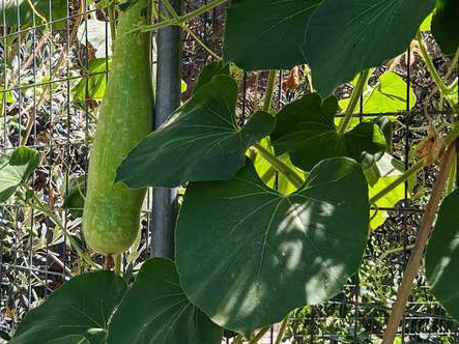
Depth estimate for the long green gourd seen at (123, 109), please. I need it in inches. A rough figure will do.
70 inches
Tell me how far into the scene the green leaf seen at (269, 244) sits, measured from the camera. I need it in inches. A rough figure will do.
54 inches
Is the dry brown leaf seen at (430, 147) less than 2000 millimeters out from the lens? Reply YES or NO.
YES
